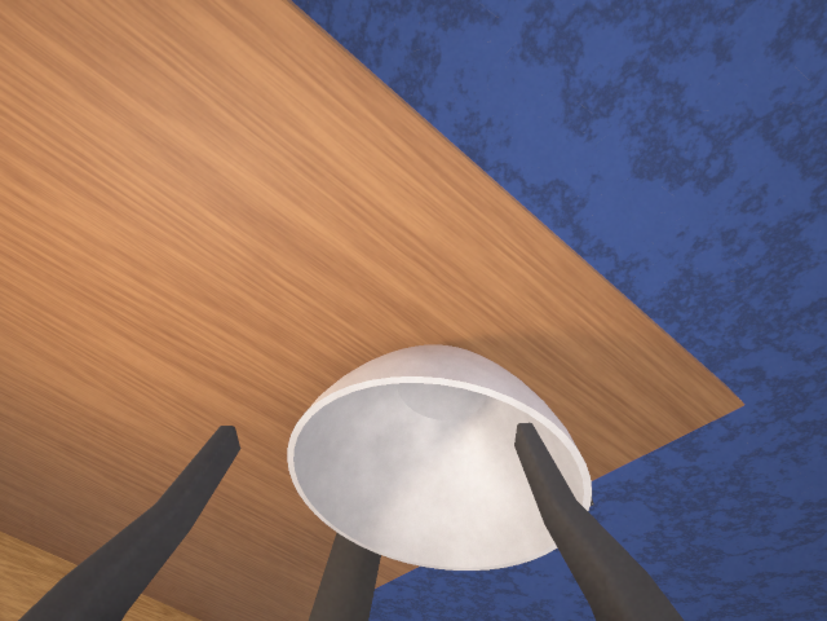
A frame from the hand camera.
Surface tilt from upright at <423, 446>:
35°
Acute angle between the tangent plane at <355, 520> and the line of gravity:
11°
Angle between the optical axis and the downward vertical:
30°
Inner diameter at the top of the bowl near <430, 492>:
0.214 m
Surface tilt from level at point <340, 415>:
62°
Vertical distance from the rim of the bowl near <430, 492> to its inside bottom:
0.116 m
